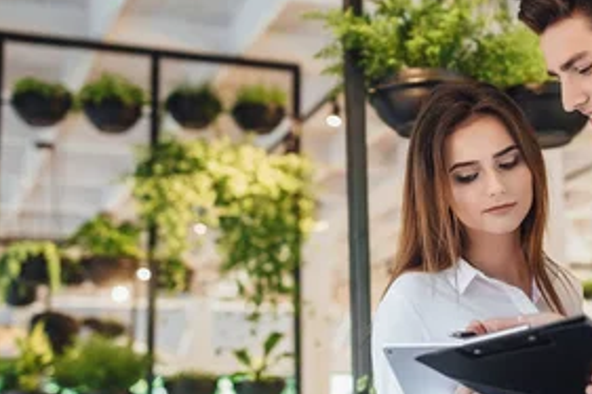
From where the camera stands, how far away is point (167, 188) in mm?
6777

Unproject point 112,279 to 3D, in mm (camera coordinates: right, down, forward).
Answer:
(-1097, 497, 6997)

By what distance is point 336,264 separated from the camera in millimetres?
12195

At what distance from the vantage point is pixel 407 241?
6.83ft

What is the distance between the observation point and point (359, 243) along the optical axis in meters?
3.27

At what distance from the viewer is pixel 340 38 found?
11.3 ft

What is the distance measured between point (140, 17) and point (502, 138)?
5458 mm

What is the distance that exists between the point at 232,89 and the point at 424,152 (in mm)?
6106

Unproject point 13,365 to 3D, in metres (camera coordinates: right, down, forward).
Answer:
(-1.69, 1.02, 7.07)

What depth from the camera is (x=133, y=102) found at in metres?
6.87

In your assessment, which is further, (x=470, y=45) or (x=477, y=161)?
(x=470, y=45)

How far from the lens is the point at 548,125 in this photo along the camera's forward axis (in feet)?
11.4

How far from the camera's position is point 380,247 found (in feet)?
35.8

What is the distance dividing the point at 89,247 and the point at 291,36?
186 cm

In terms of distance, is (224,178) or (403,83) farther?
(224,178)

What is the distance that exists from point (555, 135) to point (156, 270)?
3.70 m

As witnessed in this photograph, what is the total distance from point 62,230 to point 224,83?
4.78 metres

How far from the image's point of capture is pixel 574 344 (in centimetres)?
125

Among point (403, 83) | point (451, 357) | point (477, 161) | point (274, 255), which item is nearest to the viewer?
point (451, 357)

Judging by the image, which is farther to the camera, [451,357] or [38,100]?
[38,100]

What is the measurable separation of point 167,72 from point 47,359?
2.22m

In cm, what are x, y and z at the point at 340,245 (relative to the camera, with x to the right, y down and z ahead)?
(47, 51, 1183)

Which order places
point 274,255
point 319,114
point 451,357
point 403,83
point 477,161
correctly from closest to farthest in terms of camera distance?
point 451,357 < point 477,161 < point 403,83 < point 274,255 < point 319,114
